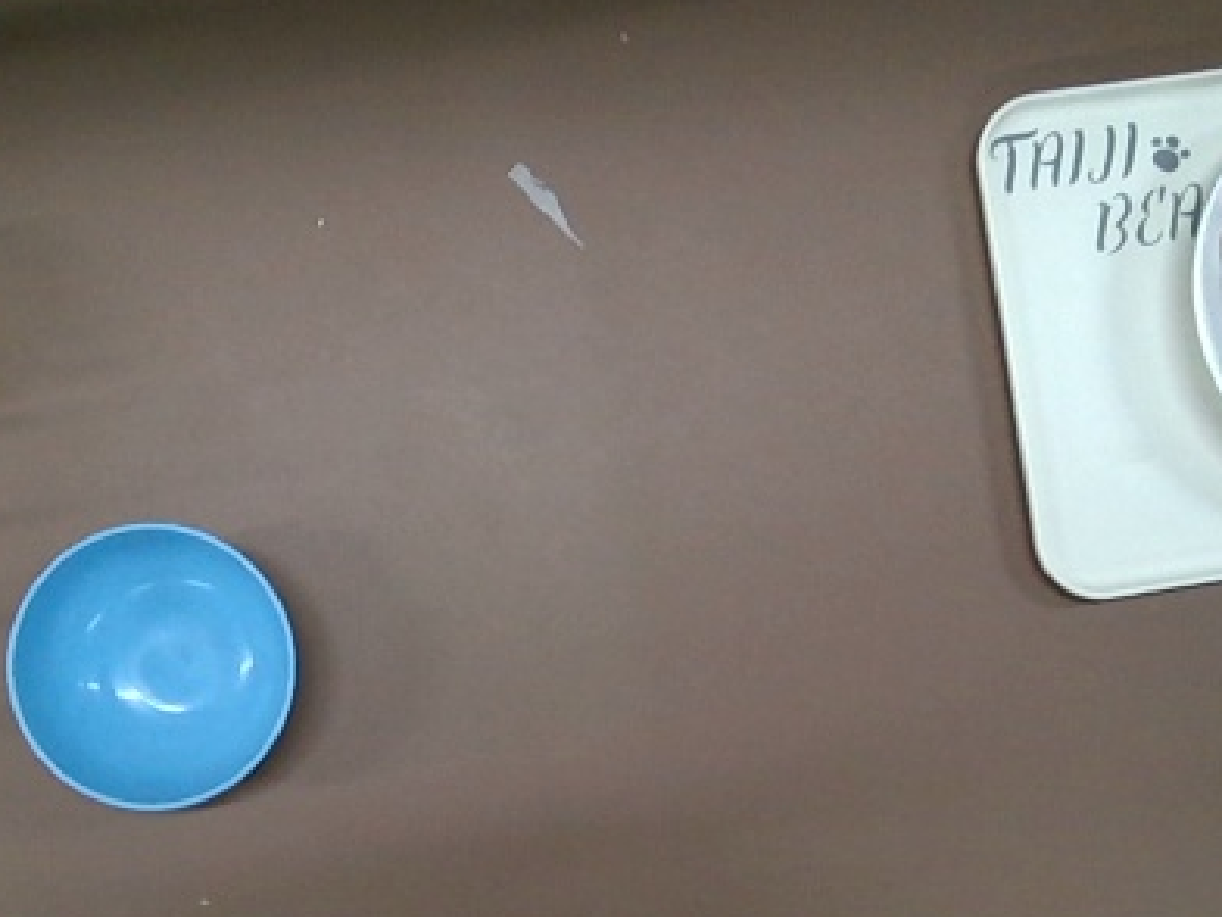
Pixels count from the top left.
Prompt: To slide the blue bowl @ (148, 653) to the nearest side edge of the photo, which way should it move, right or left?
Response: Left.

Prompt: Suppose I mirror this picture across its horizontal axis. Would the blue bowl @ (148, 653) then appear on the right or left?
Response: Left.

